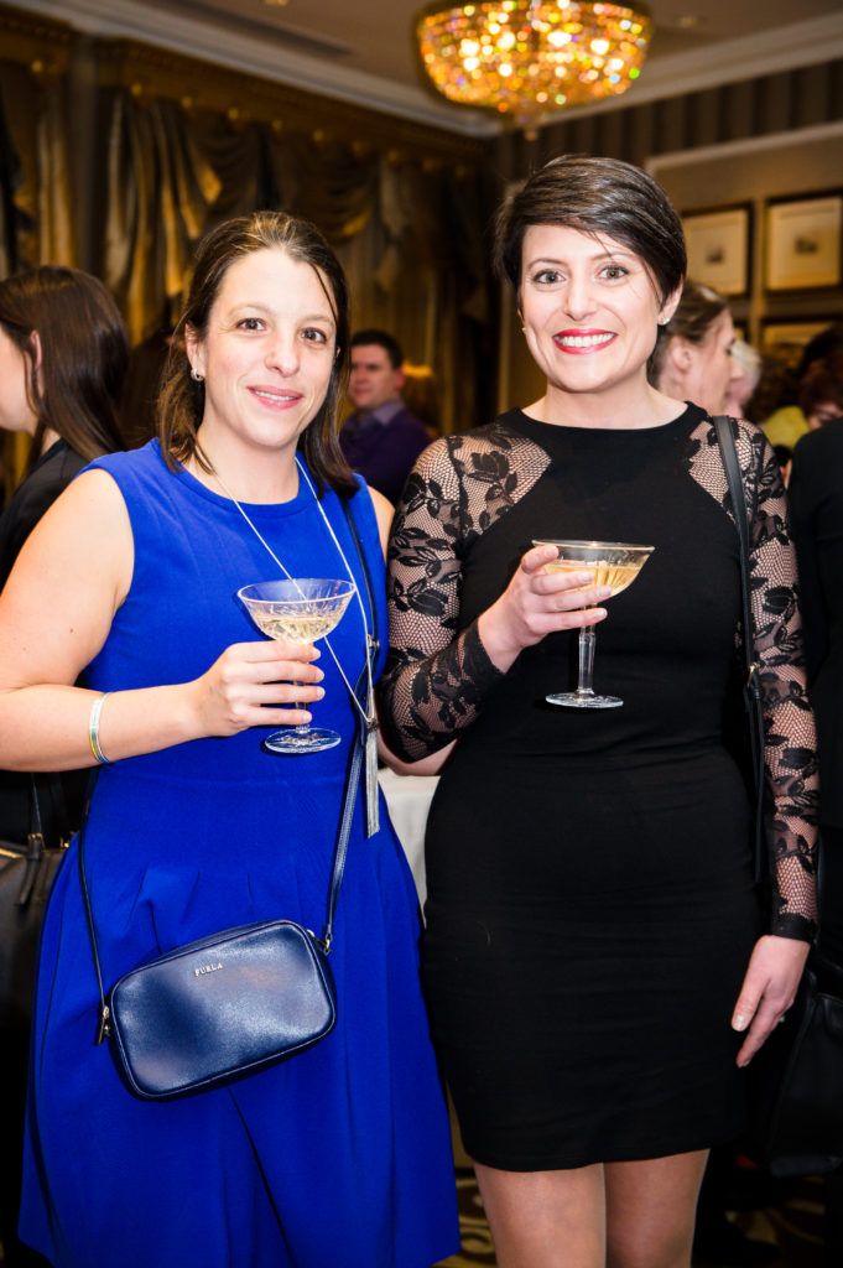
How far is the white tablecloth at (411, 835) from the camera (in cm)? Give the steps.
Edges: (434, 777), (421, 906)
Actual span ≈ 32.3 cm
Apparent span = √((434 − 421)² + (906 − 777)²) = 130 px
Focal length ≈ 1280 px
Distance from the camera = focal length × actual span ÷ apparent span = 1280 × 32.3 ÷ 130 = 318.0 cm
